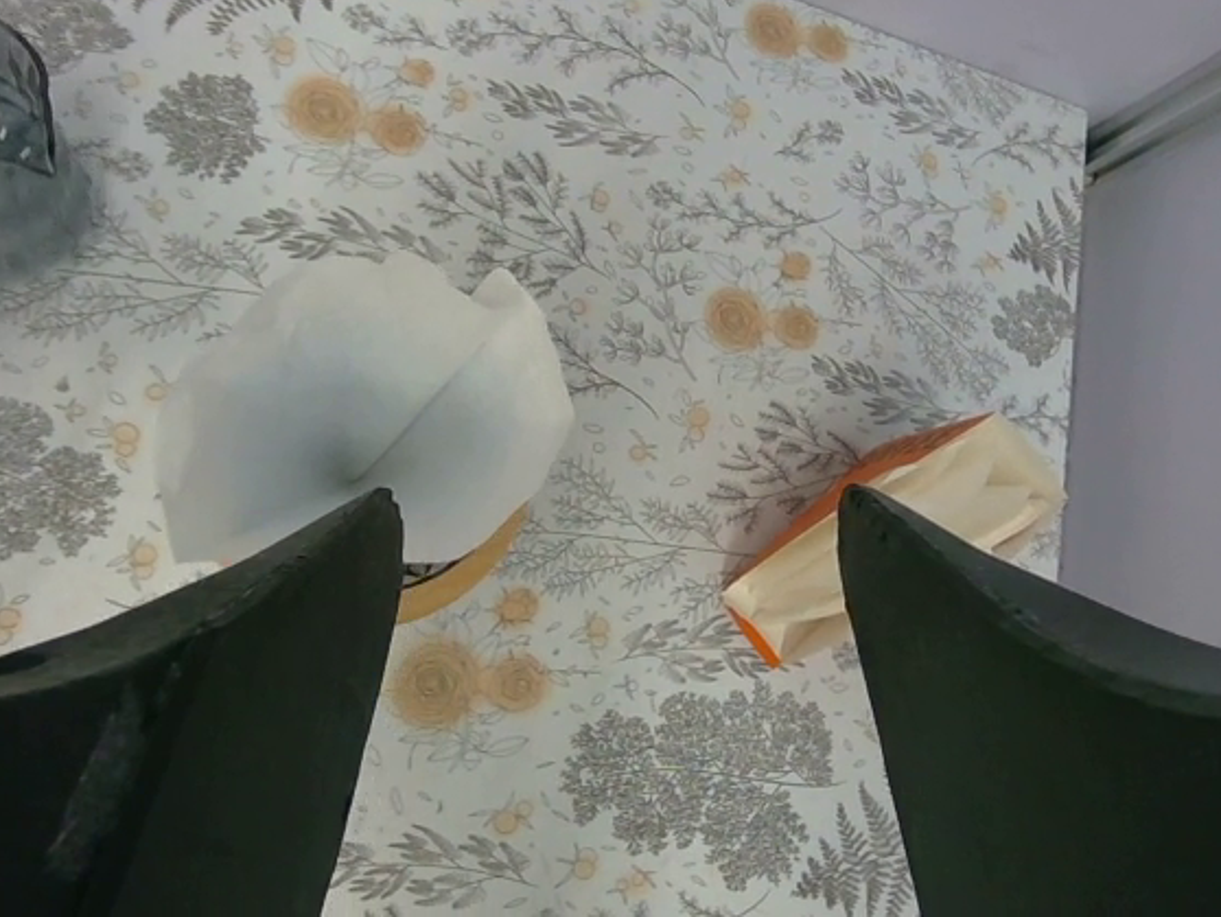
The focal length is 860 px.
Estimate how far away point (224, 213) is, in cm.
44.7
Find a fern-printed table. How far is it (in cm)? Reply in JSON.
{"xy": [640, 130], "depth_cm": 52.3}
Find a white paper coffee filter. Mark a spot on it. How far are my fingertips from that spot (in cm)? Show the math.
Where the fingertips would meet: pixel (615, 513), depth ≈ 14.9 cm
White paper coffee filter: pixel (366, 403), depth ≈ 28.5 cm
Ahead = object depth − fingertip depth = 28.5 − 14.9 = 13.6 cm
Right of the fingertips ≈ -8.4 cm
Down from the fingertips ≈ -1.8 cm
Total distance = √(ahead² + right² + down²) = √(13.6² + (-8.4)² + (-1.8)²) = 16.1 cm
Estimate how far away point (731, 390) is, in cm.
50.8
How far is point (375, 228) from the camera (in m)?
0.468
